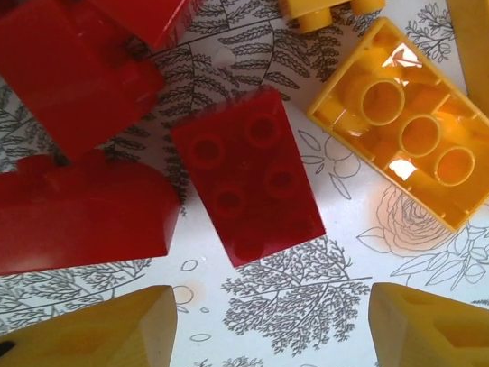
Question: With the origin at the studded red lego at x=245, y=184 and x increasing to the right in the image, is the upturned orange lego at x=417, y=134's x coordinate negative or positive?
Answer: positive

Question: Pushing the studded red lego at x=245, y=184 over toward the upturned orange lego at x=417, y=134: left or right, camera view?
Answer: right

